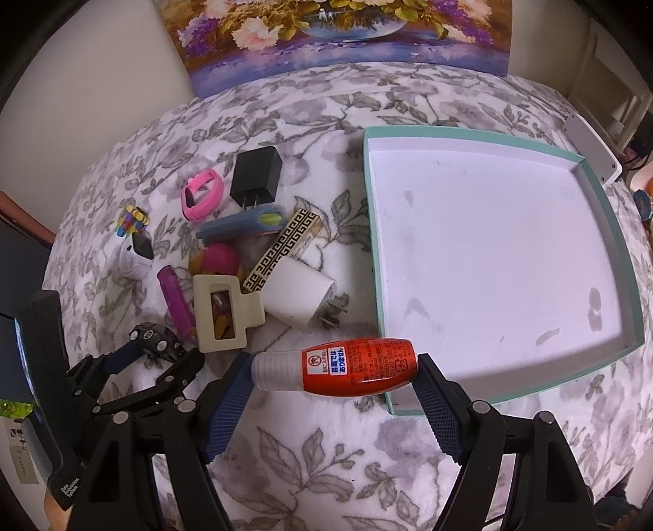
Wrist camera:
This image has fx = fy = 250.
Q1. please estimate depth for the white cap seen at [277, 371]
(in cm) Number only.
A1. 10.0

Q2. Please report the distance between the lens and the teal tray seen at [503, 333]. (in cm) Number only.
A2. 15.5

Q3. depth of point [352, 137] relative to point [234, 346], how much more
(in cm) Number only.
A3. 7.0

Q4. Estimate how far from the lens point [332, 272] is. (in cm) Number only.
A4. 19.4

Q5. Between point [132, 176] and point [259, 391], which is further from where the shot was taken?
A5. point [132, 176]

